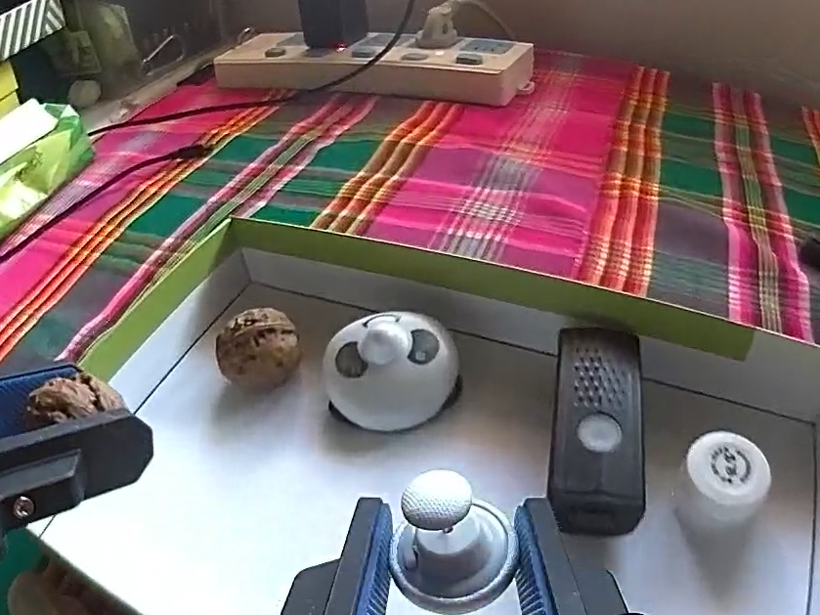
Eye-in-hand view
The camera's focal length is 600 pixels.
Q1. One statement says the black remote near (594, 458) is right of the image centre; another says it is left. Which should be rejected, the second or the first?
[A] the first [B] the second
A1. B

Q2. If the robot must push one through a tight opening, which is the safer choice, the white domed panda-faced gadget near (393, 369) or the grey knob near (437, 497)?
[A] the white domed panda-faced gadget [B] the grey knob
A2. B

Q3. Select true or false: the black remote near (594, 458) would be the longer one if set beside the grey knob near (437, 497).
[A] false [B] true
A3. B

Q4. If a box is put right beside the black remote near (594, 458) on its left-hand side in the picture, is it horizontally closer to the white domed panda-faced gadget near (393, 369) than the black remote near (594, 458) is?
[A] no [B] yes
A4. B

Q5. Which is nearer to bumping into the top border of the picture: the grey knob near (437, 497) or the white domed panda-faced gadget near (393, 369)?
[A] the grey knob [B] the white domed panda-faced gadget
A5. B

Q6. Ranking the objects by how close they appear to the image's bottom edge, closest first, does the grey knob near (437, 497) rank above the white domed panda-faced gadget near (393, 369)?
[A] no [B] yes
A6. B

